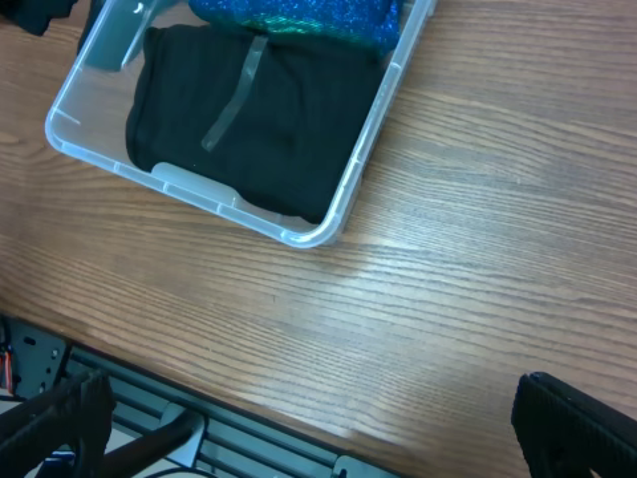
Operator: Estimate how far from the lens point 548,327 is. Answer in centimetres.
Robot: 39.5 cm
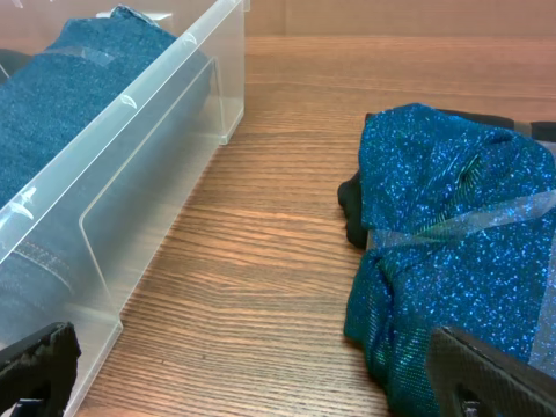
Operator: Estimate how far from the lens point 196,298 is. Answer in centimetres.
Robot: 25.7 cm
